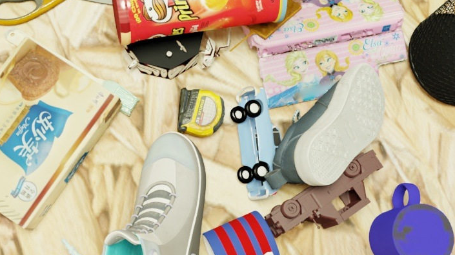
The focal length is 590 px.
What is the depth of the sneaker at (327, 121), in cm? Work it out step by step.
Opposite edges: (272, 189), (380, 81)
Physical size across the line of sight ≈ 20.4 cm
Size in pixels = sqrt((380 - 272)^2 + (189 - 81)^2) = 153 px
Depth = focal length * physical size / size in pixels = 590 * 20.4 / 153 = 78.7 cm
